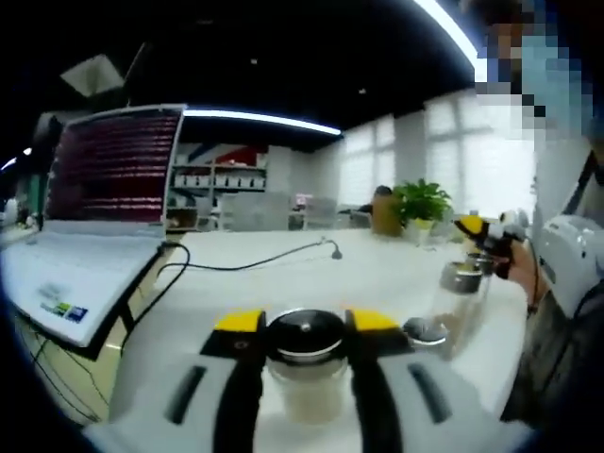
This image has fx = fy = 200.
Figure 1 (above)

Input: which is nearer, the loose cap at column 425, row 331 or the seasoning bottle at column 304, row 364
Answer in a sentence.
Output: I'd say the seasoning bottle.
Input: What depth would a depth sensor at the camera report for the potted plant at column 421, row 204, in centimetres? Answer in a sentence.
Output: The depth is 95.3 centimeters.
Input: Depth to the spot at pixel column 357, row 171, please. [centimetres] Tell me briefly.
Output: Estimated at 407.8 centimeters.
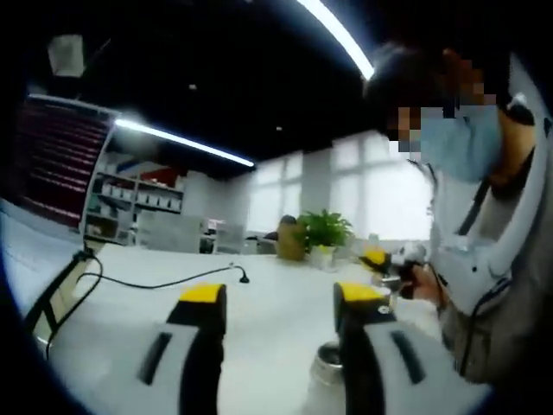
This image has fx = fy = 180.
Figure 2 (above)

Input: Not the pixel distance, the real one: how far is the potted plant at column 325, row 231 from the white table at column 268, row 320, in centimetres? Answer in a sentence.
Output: That's roughly 82.9 centimeters.
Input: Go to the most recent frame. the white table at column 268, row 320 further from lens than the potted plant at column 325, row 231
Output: Nope
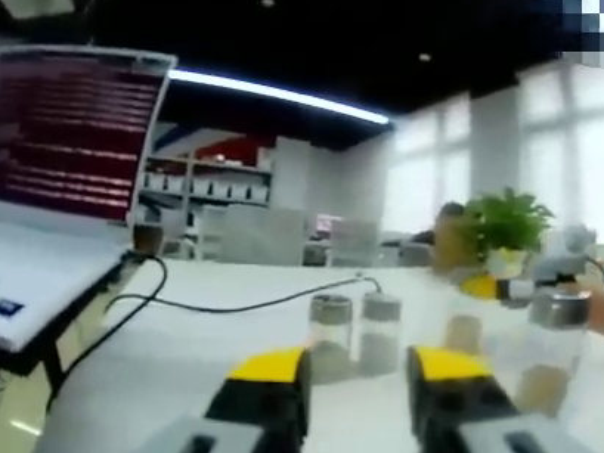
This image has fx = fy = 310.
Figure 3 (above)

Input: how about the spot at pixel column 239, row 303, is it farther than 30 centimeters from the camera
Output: Yep
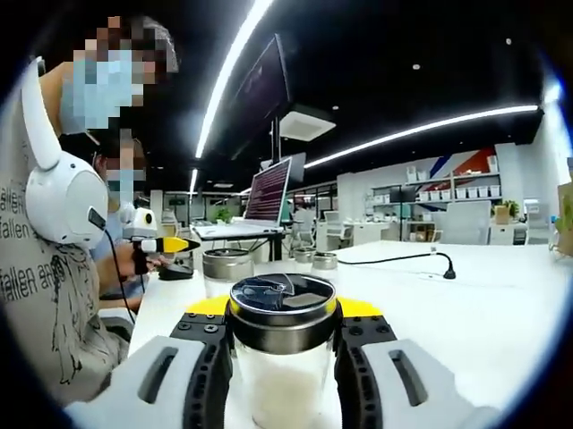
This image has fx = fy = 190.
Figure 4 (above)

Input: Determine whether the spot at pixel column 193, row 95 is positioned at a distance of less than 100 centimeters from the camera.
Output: Nope
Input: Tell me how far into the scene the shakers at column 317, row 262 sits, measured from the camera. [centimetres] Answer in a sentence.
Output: It's 32.4 centimeters away.
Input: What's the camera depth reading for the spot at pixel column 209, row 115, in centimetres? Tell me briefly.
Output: Roughly 256.6 centimeters from the viewpoint.
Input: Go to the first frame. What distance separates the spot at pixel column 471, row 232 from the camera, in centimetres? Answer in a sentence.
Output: The spot at pixel column 471, row 232 sits about 26.9 centimeters away.
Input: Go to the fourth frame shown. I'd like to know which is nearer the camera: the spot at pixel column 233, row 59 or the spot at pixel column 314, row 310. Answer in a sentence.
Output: It looks like the spot at pixel column 314, row 310 is nearer.
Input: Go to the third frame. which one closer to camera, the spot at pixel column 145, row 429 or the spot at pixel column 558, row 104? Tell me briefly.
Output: The spot at pixel column 145, row 429.
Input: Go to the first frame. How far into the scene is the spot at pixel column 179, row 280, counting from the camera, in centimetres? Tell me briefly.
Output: 36.8 centimeters.
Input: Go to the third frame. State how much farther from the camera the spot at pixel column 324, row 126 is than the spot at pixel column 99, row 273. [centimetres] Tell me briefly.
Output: About 517.4 centimeters further away.
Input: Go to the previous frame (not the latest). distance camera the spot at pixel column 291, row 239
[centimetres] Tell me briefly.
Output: 173.5 centimeters or so.
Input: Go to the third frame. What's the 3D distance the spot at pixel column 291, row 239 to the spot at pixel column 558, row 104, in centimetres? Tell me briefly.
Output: Estimated: 267.2 centimeters.
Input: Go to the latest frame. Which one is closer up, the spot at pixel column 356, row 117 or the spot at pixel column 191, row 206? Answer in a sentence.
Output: The closer one is the spot at pixel column 356, row 117.
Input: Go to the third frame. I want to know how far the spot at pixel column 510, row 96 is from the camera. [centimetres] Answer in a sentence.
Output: That's 247.6 centimeters.
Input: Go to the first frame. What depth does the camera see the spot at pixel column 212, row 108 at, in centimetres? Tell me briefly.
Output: Roughly 283.6 centimeters.
